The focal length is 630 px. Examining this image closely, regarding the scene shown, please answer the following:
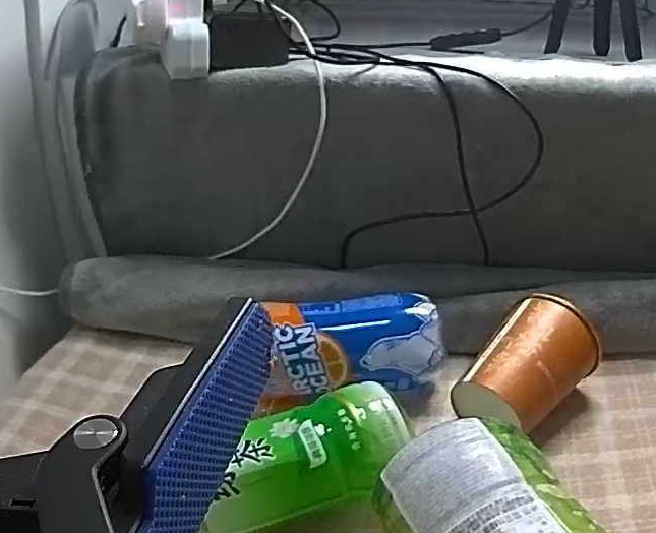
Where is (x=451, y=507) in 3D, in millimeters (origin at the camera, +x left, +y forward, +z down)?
(-46, 248, 103)

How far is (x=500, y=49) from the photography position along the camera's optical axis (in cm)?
52.0

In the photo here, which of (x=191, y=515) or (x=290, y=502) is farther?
(x=290, y=502)

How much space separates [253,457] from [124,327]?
235 millimetres

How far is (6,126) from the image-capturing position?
1.601 feet

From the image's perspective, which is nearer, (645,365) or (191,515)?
(191,515)

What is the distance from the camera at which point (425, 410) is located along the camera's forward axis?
1.361 ft

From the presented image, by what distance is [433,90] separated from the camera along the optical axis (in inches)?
16.85

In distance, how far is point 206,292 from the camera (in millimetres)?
482

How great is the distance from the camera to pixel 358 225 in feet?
1.602

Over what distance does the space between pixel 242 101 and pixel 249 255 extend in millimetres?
130

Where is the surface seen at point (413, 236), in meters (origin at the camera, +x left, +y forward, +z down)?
(-0.066, 0.481, -0.023)

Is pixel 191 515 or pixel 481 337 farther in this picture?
pixel 481 337

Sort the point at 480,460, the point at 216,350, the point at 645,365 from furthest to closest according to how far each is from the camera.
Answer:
the point at 645,365, the point at 480,460, the point at 216,350

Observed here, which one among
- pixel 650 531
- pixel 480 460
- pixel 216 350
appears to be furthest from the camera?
pixel 650 531

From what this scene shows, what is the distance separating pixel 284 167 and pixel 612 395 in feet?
0.969

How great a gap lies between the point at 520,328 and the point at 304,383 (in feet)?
0.467

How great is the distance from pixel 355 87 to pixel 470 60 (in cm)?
9.2

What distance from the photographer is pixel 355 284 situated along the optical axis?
0.476 metres

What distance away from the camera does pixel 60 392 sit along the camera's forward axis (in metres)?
0.442

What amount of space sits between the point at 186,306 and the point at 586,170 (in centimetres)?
32.0

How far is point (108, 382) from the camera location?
454 millimetres

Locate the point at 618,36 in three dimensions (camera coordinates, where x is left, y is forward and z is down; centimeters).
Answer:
(-26.2, 49.6, -20.7)
